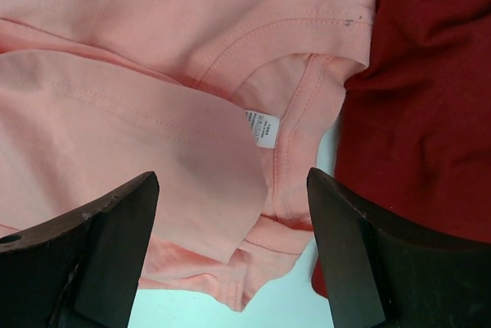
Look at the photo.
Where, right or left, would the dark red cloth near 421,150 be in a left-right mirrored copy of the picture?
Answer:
left
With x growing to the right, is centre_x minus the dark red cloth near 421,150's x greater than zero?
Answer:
no
